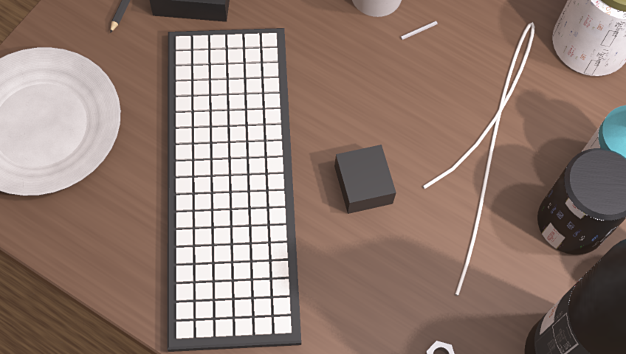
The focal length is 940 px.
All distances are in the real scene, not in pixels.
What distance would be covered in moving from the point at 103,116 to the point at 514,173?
44.3 centimetres

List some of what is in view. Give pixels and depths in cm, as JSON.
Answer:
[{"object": "can", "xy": [585, 202], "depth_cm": 88.1}, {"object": "keyboard", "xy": [229, 192], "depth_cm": 97.6}, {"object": "block", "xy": [365, 178], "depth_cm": 96.9}]

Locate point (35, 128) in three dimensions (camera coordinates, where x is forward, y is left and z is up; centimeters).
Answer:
(100.9, 29.6, 5.2)

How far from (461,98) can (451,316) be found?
24.8 cm

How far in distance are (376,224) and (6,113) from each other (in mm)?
414

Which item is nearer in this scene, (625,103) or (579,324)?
(579,324)

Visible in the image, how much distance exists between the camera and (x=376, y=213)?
98.8cm

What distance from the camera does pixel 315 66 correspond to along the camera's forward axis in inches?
41.53

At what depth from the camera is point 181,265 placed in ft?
3.09

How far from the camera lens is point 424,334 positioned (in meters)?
0.94

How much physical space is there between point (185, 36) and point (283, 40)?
0.356 ft

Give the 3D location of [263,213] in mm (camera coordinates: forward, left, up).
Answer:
(965, 50, -37)

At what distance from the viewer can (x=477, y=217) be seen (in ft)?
3.23

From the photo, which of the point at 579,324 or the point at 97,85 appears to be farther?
the point at 97,85

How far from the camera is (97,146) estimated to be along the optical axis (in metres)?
0.99

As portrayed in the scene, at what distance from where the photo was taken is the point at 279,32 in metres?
1.05

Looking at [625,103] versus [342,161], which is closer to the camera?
[342,161]

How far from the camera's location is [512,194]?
1001 millimetres
